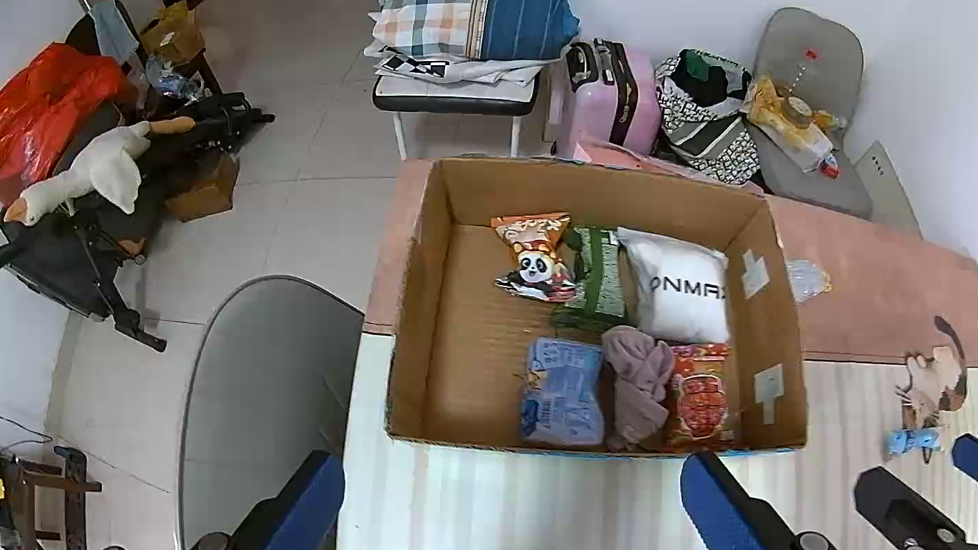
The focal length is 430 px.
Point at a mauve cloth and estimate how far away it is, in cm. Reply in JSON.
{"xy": [643, 363], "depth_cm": 35.9}
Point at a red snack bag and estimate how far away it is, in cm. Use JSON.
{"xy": [700, 419], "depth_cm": 35.7}
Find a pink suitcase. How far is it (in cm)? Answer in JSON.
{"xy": [612, 100], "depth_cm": 91.7}
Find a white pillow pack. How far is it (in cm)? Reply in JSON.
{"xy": [681, 279], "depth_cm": 38.1}
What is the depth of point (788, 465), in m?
0.383
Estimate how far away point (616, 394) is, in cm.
37.3
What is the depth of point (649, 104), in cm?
91.0
